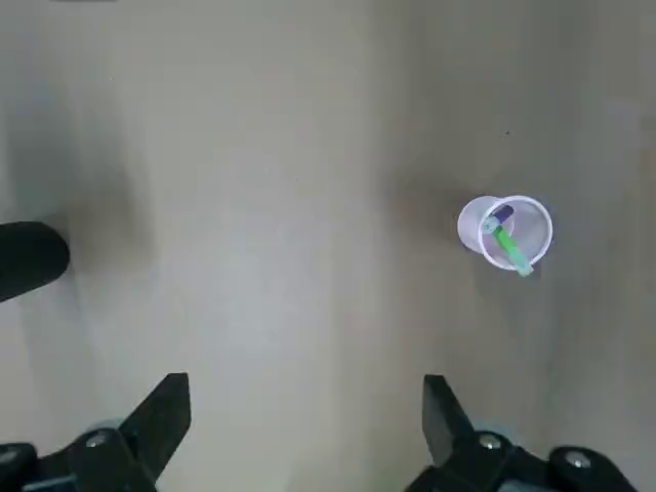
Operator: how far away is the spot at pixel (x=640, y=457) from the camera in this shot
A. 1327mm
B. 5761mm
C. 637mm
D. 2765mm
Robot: C
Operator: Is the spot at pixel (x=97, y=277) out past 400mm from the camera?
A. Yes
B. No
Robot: A
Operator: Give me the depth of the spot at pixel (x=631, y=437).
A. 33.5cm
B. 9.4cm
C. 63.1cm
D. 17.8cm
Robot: C
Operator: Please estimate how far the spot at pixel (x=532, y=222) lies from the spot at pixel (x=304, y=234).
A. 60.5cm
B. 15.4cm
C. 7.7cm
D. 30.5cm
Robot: D
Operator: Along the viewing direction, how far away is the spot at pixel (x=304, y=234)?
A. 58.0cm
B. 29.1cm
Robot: A
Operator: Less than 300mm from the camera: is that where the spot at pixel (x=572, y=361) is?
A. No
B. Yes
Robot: A
